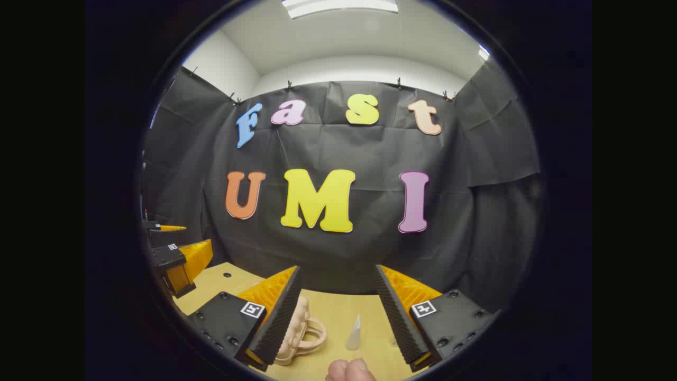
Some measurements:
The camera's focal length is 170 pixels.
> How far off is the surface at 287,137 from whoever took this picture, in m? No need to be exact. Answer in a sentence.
It's about 0.88 meters away.
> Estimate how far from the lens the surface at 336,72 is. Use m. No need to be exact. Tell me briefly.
1.06 meters.
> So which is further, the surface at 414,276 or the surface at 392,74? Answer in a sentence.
The farther one is the surface at 392,74.
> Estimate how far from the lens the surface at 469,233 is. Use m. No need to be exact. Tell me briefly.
Depth: 0.71 meters.
